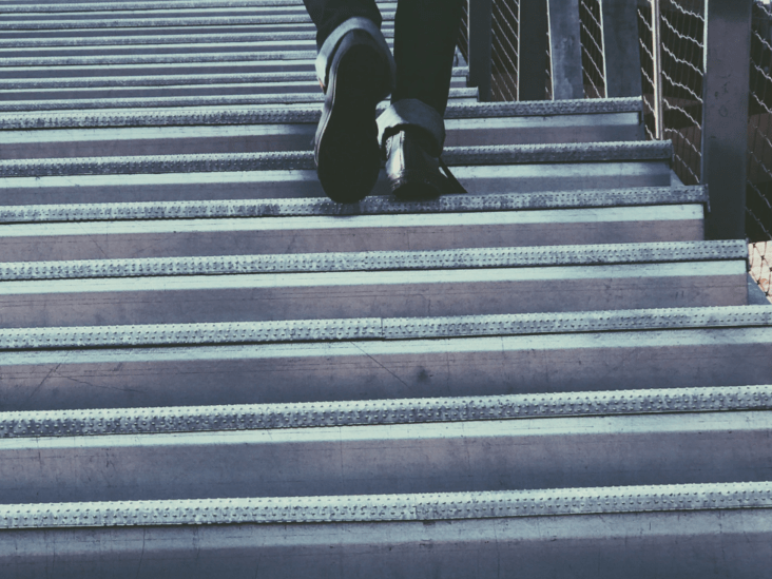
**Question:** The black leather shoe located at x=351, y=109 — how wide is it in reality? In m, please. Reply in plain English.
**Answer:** The breadth of the black leather shoe located at x=351, y=109 is about 0.086 m.

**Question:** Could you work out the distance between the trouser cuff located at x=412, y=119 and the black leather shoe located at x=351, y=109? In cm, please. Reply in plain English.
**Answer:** The distance from the trouser cuff located at x=412, y=119 to the black leather shoe located at x=351, y=109 is 16.6 cm.

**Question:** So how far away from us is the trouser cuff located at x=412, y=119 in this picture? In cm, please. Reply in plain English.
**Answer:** Relative to the camera, the trouser cuff located at x=412, y=119 sits at a depth of 222.7 cm.

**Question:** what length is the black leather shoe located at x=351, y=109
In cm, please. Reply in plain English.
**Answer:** The longest measurement of the black leather shoe located at x=351, y=109 is around 30.2 cm.

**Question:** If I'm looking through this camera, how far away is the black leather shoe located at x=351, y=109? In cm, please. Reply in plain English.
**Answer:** The camera sees the black leather shoe located at x=351, y=109 at a depth of 210.6 cm.

